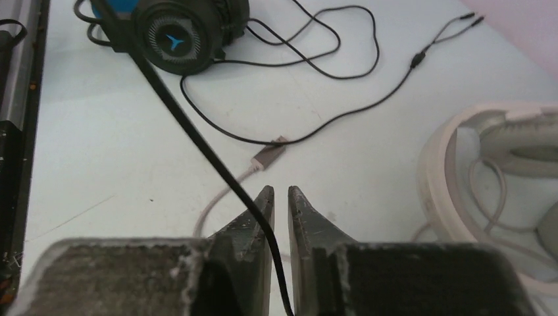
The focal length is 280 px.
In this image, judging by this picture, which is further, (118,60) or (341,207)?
(118,60)

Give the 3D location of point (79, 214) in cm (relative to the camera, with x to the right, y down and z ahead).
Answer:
(-18.7, 5.2, 25.9)

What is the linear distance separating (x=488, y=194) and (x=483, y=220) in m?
0.035

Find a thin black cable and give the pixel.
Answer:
(197, 141)

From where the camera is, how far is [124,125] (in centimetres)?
31.7

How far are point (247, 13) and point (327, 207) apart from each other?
10.57 inches

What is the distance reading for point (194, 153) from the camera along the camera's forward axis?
30.5 cm

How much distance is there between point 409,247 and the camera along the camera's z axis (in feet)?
0.109

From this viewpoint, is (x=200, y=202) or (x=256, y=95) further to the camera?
(x=256, y=95)

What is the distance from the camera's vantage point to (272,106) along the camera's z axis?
0.352 metres

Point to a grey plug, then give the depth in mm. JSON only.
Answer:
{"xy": [266, 157], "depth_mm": 306}

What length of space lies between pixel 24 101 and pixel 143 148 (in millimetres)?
174

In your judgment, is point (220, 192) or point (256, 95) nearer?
point (220, 192)

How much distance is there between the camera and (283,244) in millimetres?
261

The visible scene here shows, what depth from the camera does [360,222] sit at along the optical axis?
0.919 feet

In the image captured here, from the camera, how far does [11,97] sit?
0.323 meters

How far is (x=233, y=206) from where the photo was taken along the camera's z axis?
0.277 m

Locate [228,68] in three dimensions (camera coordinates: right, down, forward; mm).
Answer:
(-71, -122, 383)

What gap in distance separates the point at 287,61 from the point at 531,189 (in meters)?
0.335
